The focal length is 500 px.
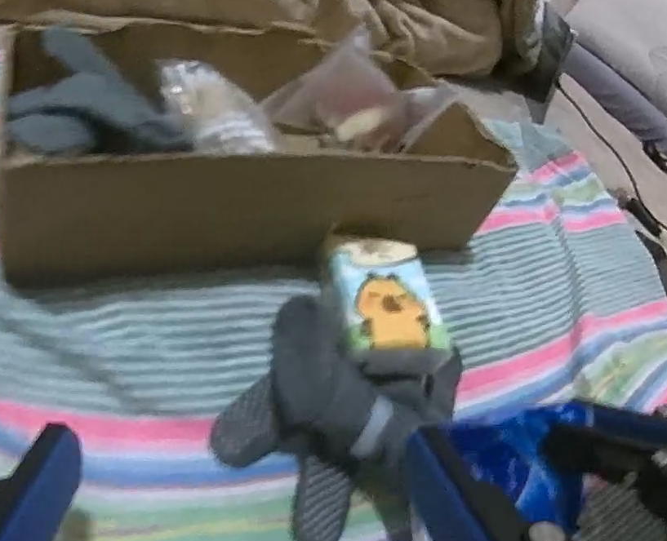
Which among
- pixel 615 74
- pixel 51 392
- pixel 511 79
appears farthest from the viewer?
pixel 615 74

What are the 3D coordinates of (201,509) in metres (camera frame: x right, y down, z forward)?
(-0.045, 0.086, 0.161)

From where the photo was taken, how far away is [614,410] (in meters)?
0.179

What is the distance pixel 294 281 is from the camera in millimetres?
229

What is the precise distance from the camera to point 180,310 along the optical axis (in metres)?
0.194

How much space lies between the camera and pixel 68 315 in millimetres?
170

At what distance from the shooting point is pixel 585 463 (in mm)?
165

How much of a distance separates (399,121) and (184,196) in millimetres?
116

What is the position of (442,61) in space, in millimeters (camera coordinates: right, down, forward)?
(156, -280, 627)

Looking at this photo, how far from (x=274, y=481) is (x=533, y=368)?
16.3cm

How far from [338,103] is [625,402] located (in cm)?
23.6

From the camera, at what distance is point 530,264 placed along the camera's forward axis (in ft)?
1.039

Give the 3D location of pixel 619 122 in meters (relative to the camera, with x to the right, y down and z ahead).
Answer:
(0.731, -0.372, 1.074)

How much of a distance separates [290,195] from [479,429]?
11.7cm

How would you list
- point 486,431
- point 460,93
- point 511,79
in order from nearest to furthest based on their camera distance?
1. point 486,431
2. point 460,93
3. point 511,79

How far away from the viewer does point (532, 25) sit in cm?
71.2

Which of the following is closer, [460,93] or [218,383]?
[218,383]

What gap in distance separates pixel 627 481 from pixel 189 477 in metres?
0.164

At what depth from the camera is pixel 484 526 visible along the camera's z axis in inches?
3.18

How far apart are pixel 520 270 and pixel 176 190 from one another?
0.751 ft

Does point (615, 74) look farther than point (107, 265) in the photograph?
Yes

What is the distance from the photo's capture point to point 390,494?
0.651 ft

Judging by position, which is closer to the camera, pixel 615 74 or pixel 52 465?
pixel 52 465
